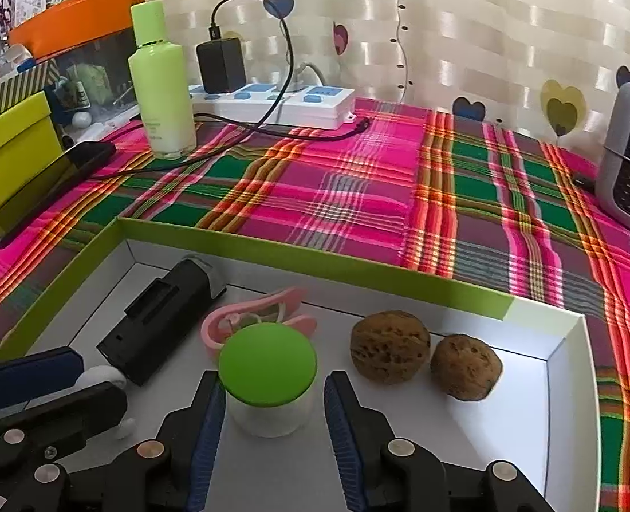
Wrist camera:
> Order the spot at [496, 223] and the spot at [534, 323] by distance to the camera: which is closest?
The spot at [534, 323]
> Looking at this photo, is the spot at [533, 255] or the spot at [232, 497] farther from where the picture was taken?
The spot at [533, 255]
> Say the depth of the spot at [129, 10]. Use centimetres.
Around 36.7 centimetres
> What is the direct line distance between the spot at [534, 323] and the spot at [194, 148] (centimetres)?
Around 31.0 centimetres
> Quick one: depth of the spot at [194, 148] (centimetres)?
Around 31.6 centimetres
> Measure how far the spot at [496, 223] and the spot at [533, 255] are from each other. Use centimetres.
Around 3.7 centimetres
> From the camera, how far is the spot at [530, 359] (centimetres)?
Around 14.1 centimetres
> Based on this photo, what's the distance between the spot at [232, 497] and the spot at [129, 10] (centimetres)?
Around 57.1 centimetres
